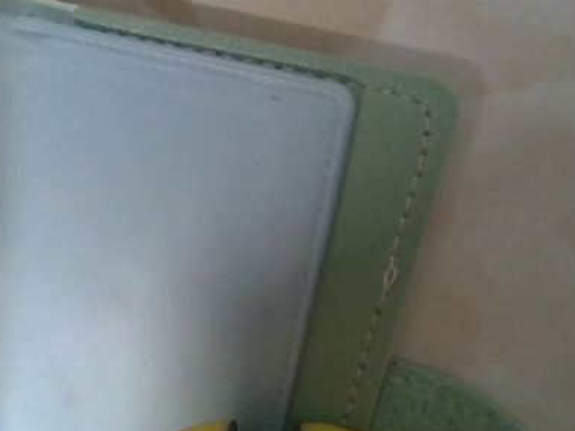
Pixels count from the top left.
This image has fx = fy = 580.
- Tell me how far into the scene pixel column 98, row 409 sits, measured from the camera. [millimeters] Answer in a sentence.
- Pixel column 98, row 409 lies at roughly 98 millimeters from the camera.
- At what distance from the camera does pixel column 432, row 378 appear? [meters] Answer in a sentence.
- Pixel column 432, row 378 is at a depth of 0.089 meters.
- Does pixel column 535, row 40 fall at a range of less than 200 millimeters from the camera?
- Yep.
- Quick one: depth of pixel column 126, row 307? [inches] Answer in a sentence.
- Along the camera's viewing axis, pixel column 126, row 307 is 3.7 inches out.
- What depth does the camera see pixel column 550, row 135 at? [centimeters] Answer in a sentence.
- Pixel column 550, row 135 is at a depth of 8.0 centimeters.
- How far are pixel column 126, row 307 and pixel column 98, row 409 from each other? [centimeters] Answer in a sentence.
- The actual distance between pixel column 126, row 307 and pixel column 98, row 409 is close to 2.0 centimeters.
